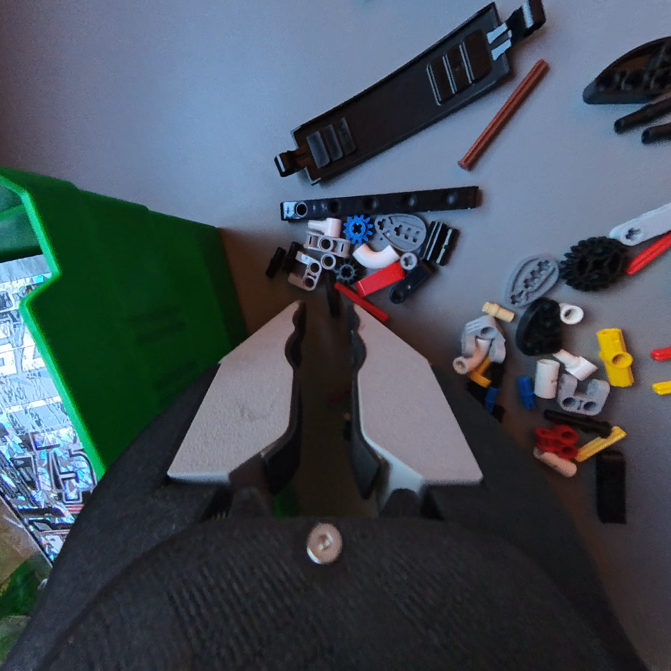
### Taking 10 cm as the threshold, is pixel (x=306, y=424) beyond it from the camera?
Yes.

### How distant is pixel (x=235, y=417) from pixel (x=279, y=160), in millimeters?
109 mm.

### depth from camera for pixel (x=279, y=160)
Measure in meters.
0.128 m.

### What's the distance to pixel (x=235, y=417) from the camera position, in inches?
3.0 in.

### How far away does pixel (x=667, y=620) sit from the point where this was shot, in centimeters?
16.0 cm.

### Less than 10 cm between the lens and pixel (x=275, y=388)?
Yes.

